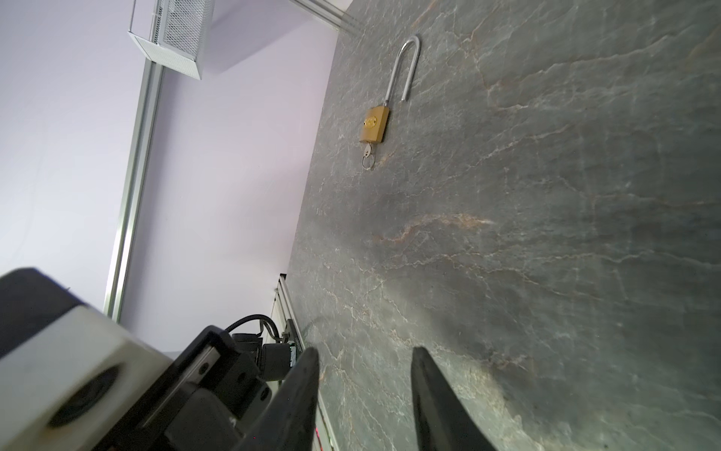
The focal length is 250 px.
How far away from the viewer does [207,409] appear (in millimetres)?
124

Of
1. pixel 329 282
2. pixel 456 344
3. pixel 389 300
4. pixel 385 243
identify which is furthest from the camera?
pixel 329 282

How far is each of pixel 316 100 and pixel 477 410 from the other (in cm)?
74.4

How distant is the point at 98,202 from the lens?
57.8 centimetres

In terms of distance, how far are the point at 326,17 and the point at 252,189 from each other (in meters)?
0.490

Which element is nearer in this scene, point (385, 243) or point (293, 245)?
point (385, 243)

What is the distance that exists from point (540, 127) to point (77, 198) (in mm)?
854

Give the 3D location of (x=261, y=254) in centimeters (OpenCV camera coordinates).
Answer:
(-30.5, 10.2, 74.4)

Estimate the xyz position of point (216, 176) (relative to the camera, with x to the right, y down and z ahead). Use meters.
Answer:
(-0.391, -0.101, 0.666)

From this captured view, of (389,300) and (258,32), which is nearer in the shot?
(389,300)

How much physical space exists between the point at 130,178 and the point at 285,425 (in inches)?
29.18

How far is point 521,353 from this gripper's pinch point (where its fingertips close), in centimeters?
11.4

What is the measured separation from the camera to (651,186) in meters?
0.116

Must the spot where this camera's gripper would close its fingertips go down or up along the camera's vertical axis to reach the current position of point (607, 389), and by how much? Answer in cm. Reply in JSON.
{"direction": "down", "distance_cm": 2.5}

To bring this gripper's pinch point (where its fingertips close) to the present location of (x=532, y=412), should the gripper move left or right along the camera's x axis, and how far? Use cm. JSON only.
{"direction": "right", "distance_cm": 9.5}

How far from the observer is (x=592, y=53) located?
14.6 cm

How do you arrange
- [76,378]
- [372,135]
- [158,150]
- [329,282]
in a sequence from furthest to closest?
[158,150]
[329,282]
[372,135]
[76,378]

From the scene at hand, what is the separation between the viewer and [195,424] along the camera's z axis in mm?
119

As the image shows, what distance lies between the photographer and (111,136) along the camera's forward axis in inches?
22.37

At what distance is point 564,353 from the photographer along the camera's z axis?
0.438ft

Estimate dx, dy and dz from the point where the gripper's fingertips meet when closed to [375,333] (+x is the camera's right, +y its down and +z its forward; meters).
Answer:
(0.013, 0.074, 0.194)

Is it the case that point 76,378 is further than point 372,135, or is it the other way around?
point 372,135

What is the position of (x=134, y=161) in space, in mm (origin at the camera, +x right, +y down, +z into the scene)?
(-529, -119, 580)

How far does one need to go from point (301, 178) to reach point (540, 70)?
0.653 metres

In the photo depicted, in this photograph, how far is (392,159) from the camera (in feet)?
1.049

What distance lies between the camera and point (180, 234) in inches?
25.84

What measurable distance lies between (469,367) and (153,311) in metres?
0.801
